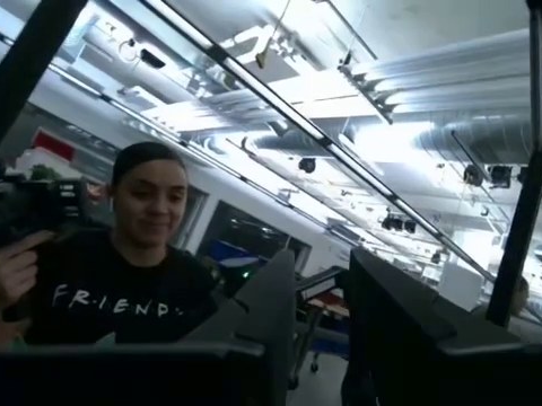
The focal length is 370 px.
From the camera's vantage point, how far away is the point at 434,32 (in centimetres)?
237.8

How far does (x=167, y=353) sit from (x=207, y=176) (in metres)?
5.23

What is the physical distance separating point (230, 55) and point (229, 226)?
2.52 metres

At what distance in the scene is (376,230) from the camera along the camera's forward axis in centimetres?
513.5

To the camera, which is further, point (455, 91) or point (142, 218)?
point (455, 91)

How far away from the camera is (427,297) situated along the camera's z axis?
72 millimetres

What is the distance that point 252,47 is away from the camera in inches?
123.40

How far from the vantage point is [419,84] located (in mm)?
2714

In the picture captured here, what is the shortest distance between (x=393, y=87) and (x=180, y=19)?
180.7cm

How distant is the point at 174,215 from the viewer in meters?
0.71

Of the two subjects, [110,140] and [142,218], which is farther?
[110,140]

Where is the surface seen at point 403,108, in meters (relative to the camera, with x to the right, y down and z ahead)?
(1.141, -0.809, 3.068)

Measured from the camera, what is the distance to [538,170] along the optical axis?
778mm

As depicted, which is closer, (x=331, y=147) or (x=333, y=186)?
(x=331, y=147)

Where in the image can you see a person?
[114,271]

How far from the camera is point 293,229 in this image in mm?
5327

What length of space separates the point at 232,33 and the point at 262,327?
345.9cm

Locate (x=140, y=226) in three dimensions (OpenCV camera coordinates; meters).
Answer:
(-0.234, 0.042, 0.676)
